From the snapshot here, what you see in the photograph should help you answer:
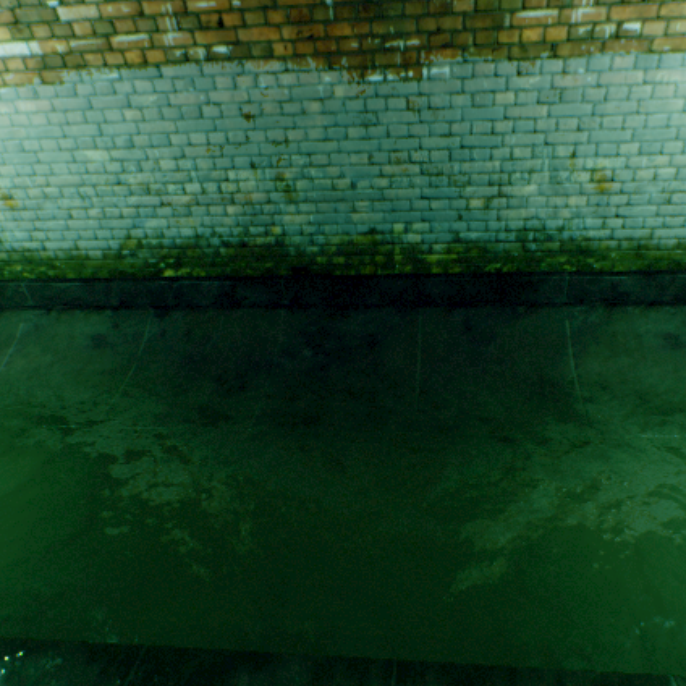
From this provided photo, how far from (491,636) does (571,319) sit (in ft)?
9.09

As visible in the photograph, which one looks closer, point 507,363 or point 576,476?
point 576,476

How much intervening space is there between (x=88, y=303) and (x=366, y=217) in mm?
2826

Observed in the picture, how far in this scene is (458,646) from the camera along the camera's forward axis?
243 centimetres

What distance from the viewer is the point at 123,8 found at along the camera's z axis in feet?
13.2

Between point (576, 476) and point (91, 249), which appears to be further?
point (91, 249)

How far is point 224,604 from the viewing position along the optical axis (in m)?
2.83

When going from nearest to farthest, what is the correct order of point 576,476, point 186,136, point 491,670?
point 491,670 → point 576,476 → point 186,136

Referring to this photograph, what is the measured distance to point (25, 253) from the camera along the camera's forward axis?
5257 millimetres

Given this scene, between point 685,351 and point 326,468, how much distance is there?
301 cm

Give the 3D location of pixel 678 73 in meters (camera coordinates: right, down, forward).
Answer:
(2.32, -1.84, 3.55)

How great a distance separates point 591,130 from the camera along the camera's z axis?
151 inches

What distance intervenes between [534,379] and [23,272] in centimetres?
483

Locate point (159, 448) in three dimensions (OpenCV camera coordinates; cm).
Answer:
(-138, 84, 407)

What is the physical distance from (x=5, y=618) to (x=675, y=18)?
17.9 ft

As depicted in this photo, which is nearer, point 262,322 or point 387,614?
point 387,614

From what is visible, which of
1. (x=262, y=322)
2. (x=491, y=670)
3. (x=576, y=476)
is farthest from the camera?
(x=262, y=322)

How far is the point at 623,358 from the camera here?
3994 millimetres

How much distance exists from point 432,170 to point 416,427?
203 cm

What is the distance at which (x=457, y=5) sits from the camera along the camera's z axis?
11.9ft

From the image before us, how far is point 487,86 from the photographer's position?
3822 millimetres

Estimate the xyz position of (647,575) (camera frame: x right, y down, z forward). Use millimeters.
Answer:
(1704, 1297, 2605)

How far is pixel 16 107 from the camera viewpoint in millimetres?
4547
